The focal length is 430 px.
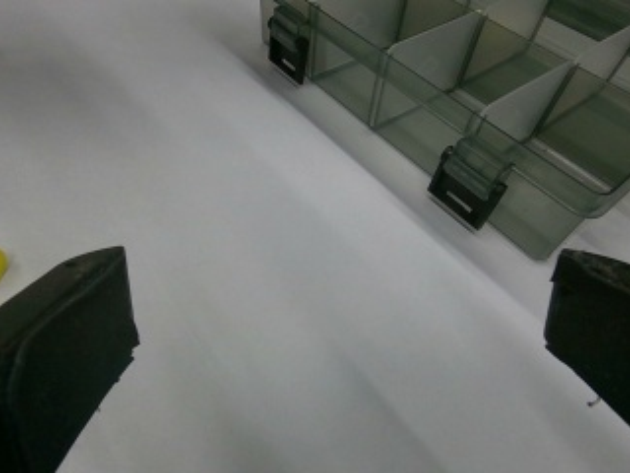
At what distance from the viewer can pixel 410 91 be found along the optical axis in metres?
0.173

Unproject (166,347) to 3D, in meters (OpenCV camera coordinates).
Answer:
(-0.049, 0.037, 0.139)

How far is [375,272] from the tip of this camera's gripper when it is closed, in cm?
5.3

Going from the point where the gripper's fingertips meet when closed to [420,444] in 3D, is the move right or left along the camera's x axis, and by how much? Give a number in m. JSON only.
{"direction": "right", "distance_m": 0.026}

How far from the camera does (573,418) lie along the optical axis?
0.136 metres

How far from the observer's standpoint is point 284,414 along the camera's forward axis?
130 millimetres

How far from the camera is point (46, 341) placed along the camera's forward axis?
5.9 centimetres

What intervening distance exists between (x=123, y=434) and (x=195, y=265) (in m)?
0.060

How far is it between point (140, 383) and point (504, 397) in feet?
0.379

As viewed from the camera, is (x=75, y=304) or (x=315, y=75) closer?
(x=75, y=304)

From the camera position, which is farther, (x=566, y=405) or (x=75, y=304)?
(x=566, y=405)

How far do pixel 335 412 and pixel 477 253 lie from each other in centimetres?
8.5

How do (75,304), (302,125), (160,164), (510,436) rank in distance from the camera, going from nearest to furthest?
(75,304) < (510,436) < (160,164) < (302,125)

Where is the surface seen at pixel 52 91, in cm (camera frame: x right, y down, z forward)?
(-13.3, -7.3, 21.1)

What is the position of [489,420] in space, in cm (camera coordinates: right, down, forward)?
(5.4, 5.7, 13.3)

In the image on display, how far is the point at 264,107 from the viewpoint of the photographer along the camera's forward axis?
0.706 ft

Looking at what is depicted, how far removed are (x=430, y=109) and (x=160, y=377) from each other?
138mm

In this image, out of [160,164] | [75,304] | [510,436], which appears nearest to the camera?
[75,304]

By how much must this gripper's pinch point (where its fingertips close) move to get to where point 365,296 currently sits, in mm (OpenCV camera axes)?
(13, 15, 43)

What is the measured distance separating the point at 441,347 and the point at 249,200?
94 mm

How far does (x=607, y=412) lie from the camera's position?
0.138 meters

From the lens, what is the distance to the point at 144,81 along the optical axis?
22.1 centimetres

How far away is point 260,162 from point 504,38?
0.414ft

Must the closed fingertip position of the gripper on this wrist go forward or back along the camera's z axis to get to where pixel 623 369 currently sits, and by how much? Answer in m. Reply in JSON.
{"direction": "back", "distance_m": 0.040}

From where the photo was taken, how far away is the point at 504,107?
0.166 m

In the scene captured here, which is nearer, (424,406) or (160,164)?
(424,406)

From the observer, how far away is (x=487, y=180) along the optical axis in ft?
0.515
